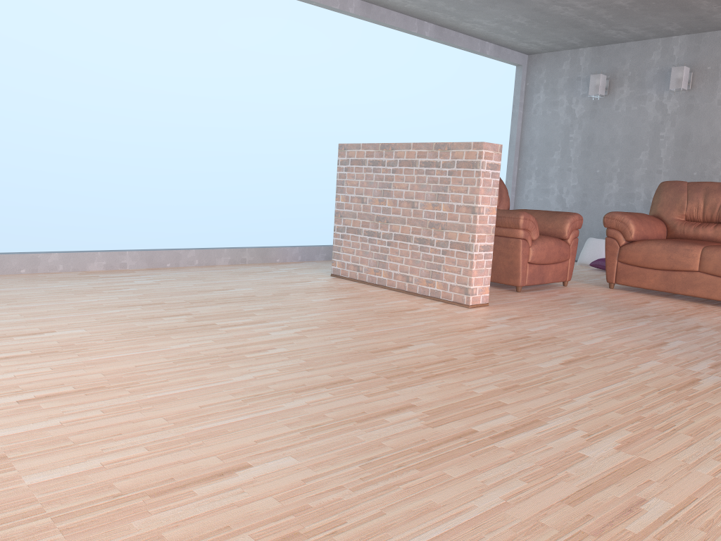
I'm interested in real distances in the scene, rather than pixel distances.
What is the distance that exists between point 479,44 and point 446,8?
1274mm

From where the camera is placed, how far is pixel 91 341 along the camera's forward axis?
2.71 meters

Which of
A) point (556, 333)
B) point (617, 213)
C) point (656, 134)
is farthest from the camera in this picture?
point (656, 134)

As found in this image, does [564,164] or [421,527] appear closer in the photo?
[421,527]

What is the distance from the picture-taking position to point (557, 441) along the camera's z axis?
192cm

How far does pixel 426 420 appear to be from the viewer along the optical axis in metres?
2.03

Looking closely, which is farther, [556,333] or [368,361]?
[556,333]

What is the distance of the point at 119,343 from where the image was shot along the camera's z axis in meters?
2.71

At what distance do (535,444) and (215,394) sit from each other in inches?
42.0

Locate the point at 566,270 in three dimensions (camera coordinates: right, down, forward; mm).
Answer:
(1719, 3, 5212)

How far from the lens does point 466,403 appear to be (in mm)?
2210

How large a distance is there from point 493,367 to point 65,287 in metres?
2.70

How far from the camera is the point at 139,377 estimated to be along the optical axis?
2.27 metres

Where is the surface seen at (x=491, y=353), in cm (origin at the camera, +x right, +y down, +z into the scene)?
(61, 39, 292)

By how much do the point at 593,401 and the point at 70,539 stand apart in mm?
1805

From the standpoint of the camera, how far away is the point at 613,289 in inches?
209

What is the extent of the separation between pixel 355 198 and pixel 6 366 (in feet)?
9.66

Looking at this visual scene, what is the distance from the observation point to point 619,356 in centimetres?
303

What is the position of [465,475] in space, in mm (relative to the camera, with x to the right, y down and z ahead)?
(276, 542, 1650)

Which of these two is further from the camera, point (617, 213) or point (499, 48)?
point (499, 48)

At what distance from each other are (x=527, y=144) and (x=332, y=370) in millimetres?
6096

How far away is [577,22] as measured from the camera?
6208 mm

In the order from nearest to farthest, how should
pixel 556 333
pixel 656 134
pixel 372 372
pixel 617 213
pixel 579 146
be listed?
1. pixel 372 372
2. pixel 556 333
3. pixel 617 213
4. pixel 656 134
5. pixel 579 146
